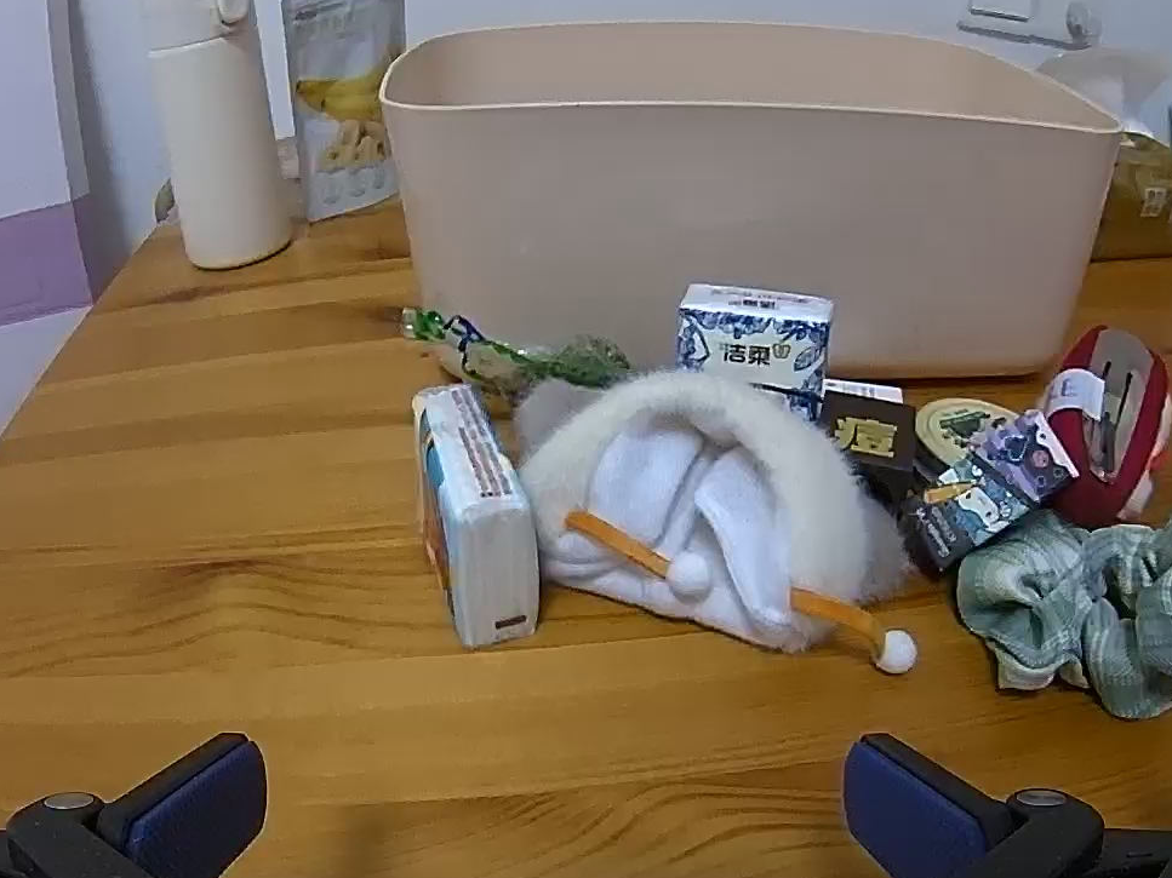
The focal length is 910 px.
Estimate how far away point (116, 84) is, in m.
0.663
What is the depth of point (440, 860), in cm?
20.4
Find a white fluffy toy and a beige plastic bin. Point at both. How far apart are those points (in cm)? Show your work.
White fluffy toy: at (682, 495), depth ~ 25.0 cm
Beige plastic bin: at (582, 173), depth ~ 28.6 cm
Gap in the image plane ~ 11.2 cm
Depth gap = 28.6 - 25.0 = 3.6 cm
Straight-line distance = sqrt(gap in the image plane**2 + depth gap**2) = sqrt(11.2**2 + 3.6**2) = 11.8 cm
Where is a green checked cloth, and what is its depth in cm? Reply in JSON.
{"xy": [1114, 610], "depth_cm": 22.4}
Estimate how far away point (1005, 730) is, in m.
0.221
